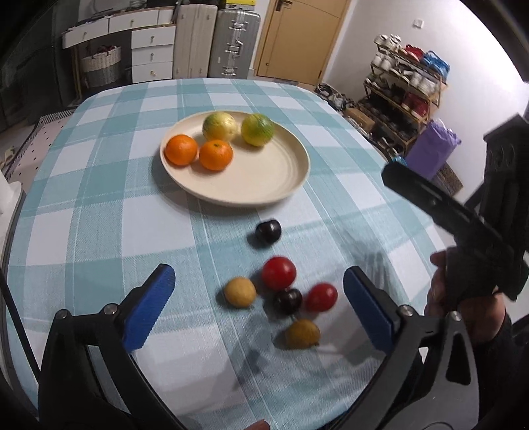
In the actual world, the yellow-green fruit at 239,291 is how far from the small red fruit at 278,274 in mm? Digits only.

35

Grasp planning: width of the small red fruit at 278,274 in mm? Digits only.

29

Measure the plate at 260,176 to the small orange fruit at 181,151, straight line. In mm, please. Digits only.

104

